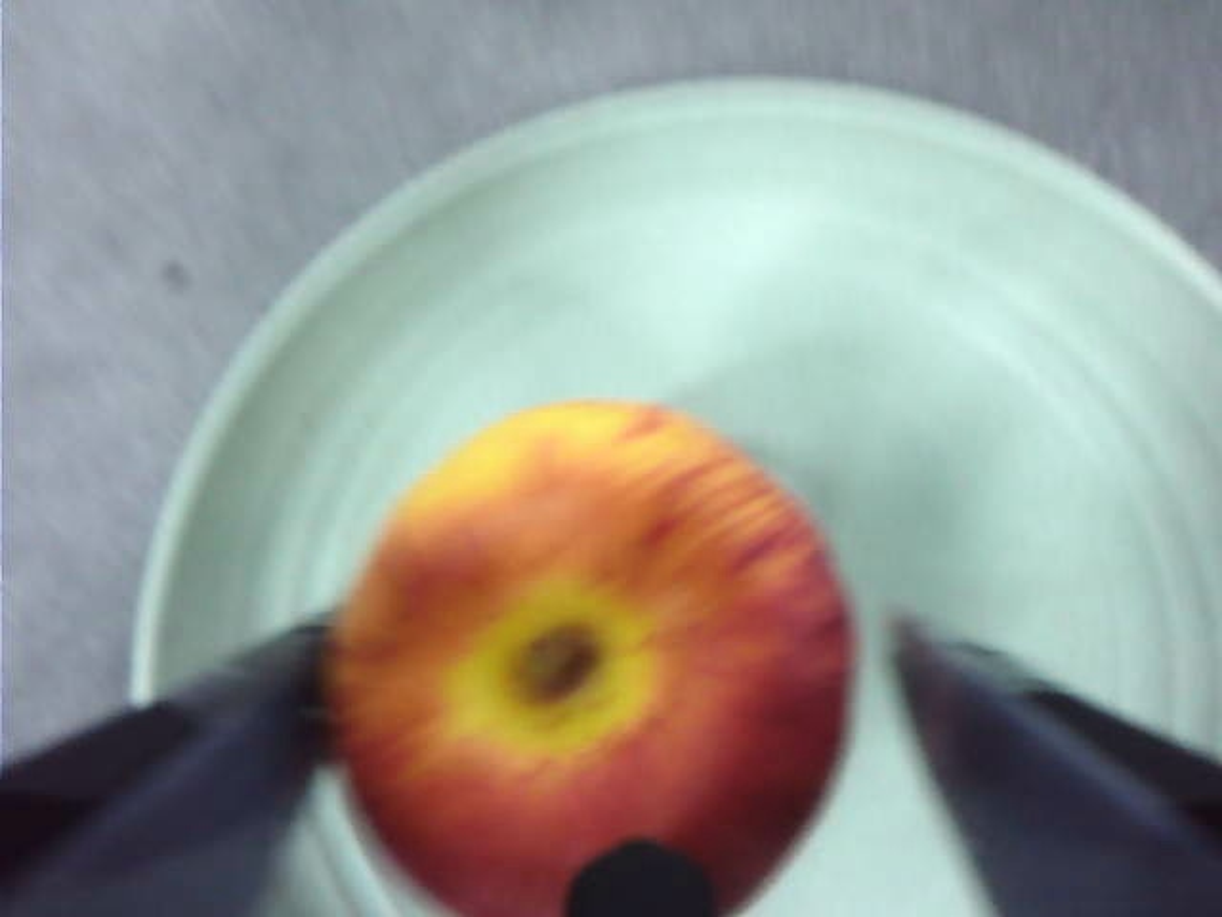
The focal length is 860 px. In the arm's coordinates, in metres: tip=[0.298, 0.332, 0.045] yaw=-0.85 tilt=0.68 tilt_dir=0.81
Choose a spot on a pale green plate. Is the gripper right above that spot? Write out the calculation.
Pale green plate: pixel (917, 342)
Going straight down, the gripper lands at: (625, 622)
Offset right in the picture ~ 0.055 m
Offset up in the picture ~ 0.057 m
Picture right, in the arm's axes = (cos(yaw), sin(yaw)) = (cos(-0.85), sin(-0.85)) = (0.660, -0.751)
Picture up, in the arm's axes = (-sin(yaw), cos(yaw)) = (0.751, 0.660)
Move = offset right * picture right + offset up * picture up = 0.055 * (0.660, -0.751) + 0.057 * (0.751, 0.660) = (0.079, -0.004) m
Goal = tip + move = (0.298, 0.332) + (0.079, -0.004) = (0.377, 0.328) m
Distance to move = sqrt(0.079**2 + (-0.004)**2) = 0.079 m
Lined up (within 0.02 m)? 0.079 >= 0.02, so no
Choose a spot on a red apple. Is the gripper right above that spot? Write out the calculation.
Red apple: pixel (590, 650)
Going straight down, the gripper lands at: (625, 622)
Offset right in the picture ~ -0.002 m
Offset up in the picture ~ -0.006 m
Picture right, in the arm's axes = (cos(yaw), sin(yaw)) = (cos(-0.85), sin(-0.85)) = (0.660, -0.751)
Picture up, in the arm's axes = (-sin(yaw), cos(yaw)) = (0.751, 0.660)
Move = offset right * picture right + offset up * picture up = -0.002 * (0.660, -0.751) + (-0.006) * (0.751, 0.660) = (-0.006, -0.002) m
Goal = tip + move = (0.298, 0.332) + (-0.006, -0.002) = (0.292, 0.330) m
Distance to move = sqrt((-0.006)**2 + (-0.002)**2) = 0.006 m
Lined up (within 0.02 m)? 0.006 < 0.02, so yes
